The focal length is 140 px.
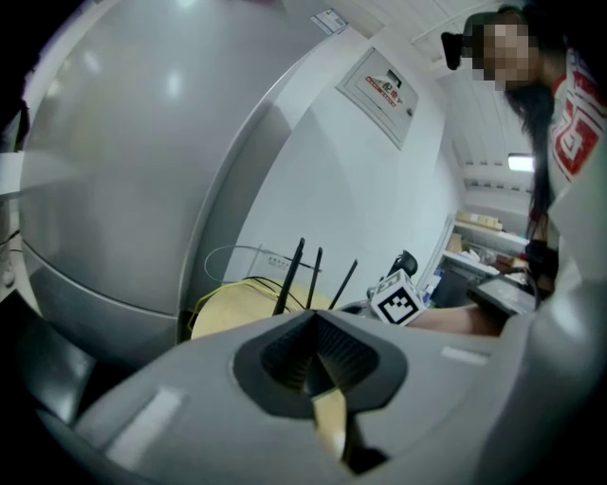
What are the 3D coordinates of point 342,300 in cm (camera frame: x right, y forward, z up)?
(21.2, 78.0, -35.3)

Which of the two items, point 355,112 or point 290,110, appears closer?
point 355,112

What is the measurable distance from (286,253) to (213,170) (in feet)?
1.458

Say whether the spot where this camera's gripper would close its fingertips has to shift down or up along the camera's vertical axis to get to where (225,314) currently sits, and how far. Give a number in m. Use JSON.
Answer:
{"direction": "down", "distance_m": 0.107}

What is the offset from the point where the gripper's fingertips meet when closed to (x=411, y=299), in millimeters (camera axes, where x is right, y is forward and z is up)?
(152, 71, -38)

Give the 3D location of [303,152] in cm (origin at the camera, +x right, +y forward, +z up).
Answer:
(-1.2, 50.1, 33.7)

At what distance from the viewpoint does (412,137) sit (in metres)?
0.634

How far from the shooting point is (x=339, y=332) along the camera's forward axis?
0.247ft

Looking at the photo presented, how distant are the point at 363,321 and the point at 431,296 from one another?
1.754 meters

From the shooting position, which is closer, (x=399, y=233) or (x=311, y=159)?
(x=311, y=159)

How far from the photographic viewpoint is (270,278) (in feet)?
1.810

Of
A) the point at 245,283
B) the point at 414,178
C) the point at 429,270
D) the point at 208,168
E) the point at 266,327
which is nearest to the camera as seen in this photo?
the point at 266,327

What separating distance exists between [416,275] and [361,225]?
1375 millimetres

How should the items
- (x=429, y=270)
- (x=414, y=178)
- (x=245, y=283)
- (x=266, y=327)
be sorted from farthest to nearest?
(x=429, y=270)
(x=414, y=178)
(x=245, y=283)
(x=266, y=327)

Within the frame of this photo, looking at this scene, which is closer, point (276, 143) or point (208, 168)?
point (208, 168)

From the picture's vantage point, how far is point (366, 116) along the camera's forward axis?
0.524 meters

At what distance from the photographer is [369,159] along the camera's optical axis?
59.1 centimetres

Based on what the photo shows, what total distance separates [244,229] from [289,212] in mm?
186

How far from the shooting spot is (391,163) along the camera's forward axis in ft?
2.081

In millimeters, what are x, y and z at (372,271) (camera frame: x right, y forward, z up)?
(389, 790, -185)

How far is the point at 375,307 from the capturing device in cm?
19.9

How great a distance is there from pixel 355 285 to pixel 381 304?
0.625 m

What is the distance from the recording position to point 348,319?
8.7 centimetres

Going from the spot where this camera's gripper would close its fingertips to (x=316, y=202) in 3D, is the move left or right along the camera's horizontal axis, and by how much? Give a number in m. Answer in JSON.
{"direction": "right", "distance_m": 0.033}

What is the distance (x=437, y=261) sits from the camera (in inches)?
55.32

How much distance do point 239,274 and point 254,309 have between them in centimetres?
26.5

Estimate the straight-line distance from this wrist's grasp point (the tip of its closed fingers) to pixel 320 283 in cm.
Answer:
60.7
